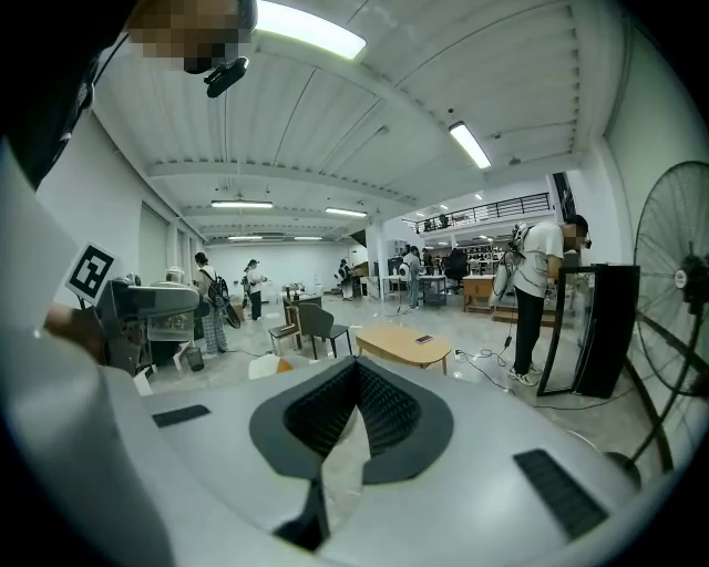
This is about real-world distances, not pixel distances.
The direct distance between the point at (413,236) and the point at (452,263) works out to 1.73 m.
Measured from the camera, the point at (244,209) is 3.66 m away.
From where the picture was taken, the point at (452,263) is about 4.29 m away.
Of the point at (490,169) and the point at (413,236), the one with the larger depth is the point at (413,236).
